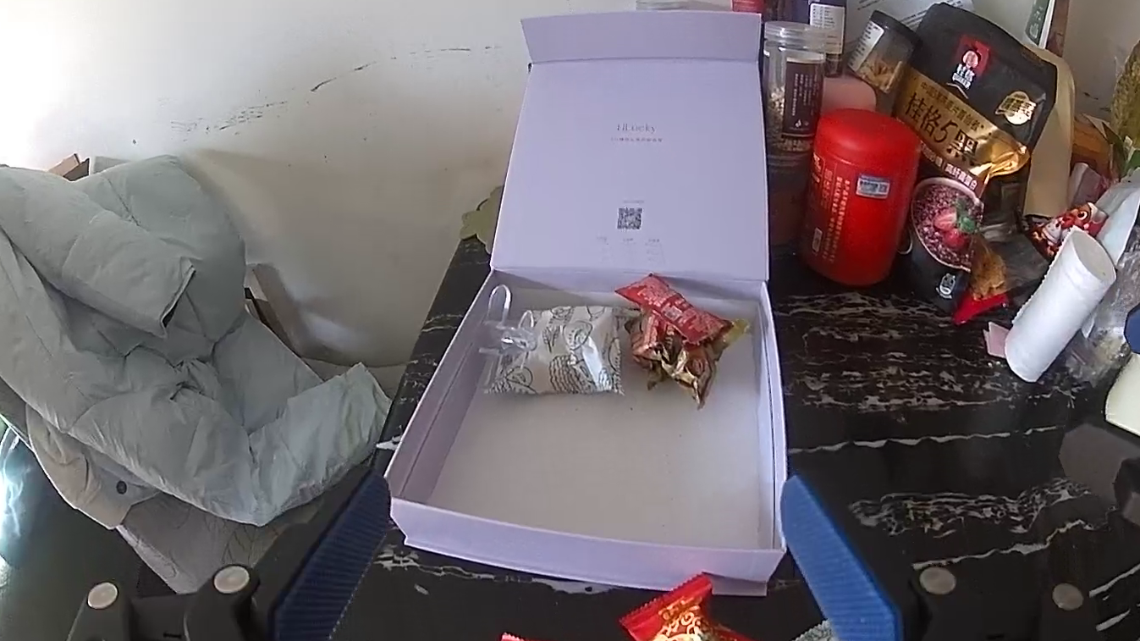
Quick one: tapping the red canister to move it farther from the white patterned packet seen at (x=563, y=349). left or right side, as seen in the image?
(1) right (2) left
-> (2)
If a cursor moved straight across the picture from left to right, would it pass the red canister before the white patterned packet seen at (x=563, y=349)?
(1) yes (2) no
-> (2)
